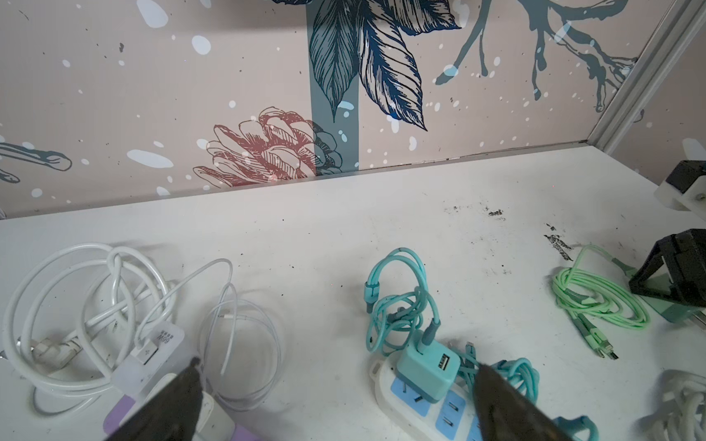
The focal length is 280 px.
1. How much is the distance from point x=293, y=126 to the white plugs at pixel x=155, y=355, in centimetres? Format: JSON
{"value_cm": 38.1}
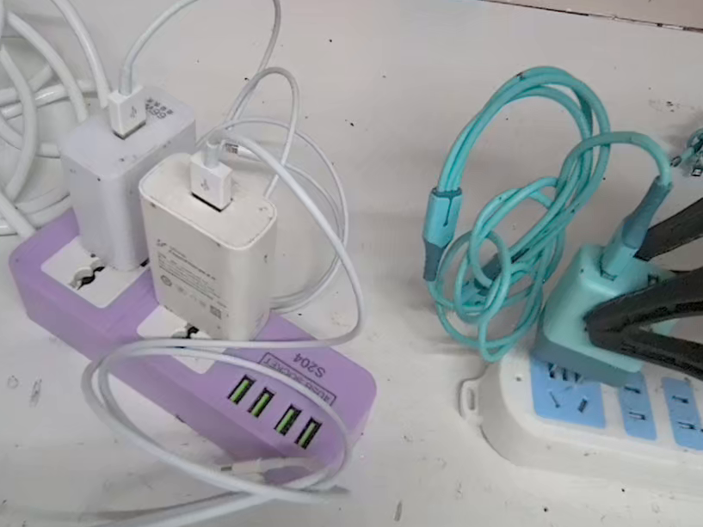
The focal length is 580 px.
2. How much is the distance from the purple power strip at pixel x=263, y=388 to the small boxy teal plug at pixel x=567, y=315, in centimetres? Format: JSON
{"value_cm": 12.2}
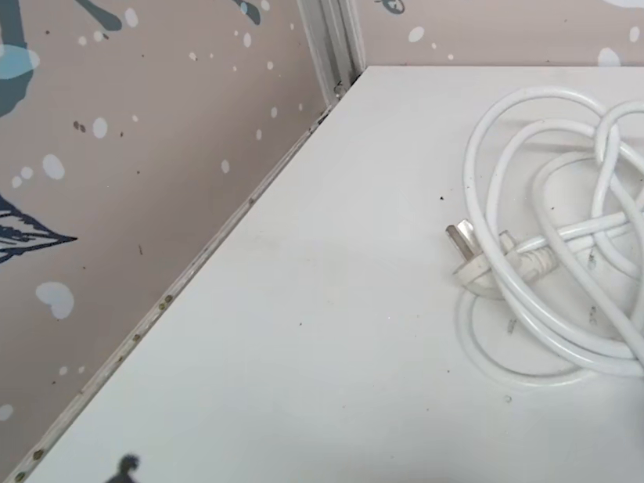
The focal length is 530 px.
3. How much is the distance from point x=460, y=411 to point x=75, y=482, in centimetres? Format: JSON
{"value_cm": 18.0}
